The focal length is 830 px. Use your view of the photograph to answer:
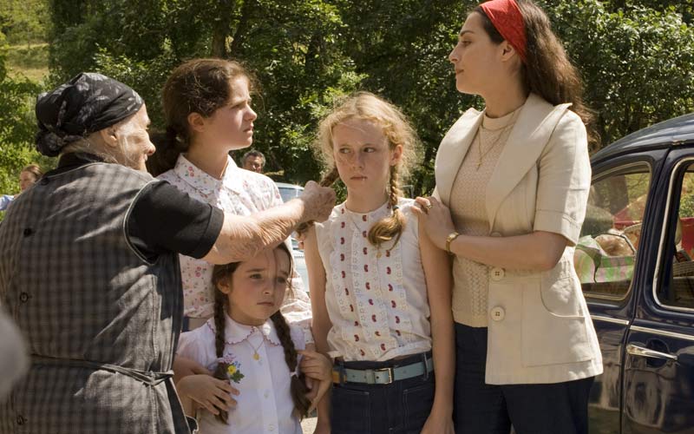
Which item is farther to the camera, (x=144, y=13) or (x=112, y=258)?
(x=144, y=13)

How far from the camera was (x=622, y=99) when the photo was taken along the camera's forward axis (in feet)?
44.6

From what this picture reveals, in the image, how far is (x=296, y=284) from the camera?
308 centimetres

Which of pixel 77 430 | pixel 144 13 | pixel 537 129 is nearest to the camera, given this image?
pixel 77 430

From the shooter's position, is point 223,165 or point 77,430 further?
point 223,165

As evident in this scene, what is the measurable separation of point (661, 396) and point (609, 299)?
0.56 meters

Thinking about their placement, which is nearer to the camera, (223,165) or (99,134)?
(99,134)

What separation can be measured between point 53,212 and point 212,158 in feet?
2.57

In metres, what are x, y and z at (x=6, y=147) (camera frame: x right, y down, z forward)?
(-7.34, -1.49, 17.83)

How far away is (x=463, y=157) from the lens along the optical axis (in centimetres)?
280

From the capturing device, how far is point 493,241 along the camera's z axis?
101 inches

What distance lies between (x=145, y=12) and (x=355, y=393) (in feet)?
47.7

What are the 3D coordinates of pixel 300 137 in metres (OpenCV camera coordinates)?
(-0.83, -1.43, 14.86)

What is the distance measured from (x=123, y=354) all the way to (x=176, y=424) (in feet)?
0.92

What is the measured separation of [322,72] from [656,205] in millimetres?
13073

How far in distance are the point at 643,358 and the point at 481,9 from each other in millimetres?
1435

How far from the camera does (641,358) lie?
3105 millimetres

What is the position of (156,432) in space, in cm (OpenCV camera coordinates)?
(-51, 58, 222)

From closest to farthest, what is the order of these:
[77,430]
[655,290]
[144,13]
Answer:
1. [77,430]
2. [655,290]
3. [144,13]

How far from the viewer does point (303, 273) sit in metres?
7.89

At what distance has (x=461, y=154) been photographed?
2803 millimetres

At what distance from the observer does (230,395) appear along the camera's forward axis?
2.75 metres

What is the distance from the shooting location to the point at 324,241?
298 centimetres
